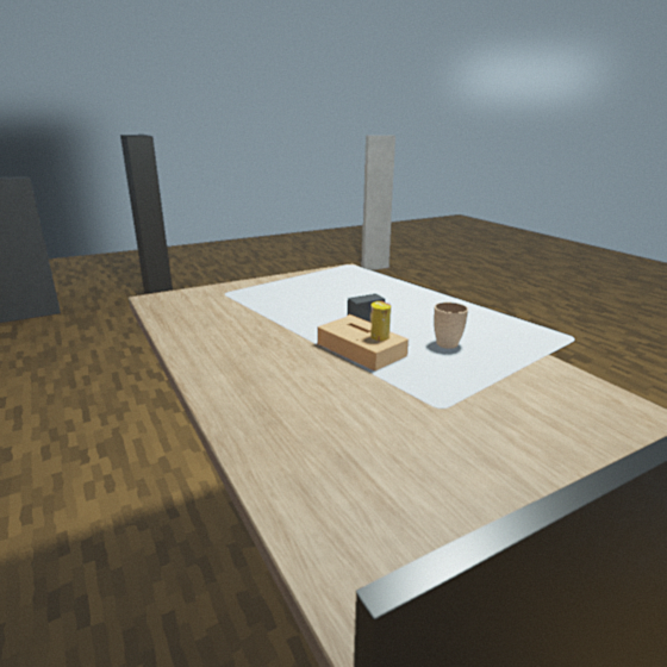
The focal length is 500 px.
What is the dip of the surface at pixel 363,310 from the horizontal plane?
around 90°
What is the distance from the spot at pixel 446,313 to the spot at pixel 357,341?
around 17 cm
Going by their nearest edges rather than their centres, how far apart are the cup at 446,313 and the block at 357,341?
around 7 cm
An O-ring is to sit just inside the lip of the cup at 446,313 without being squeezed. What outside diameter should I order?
around 6 cm
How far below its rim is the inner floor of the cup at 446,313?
around 7 cm
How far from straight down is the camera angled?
around 66°
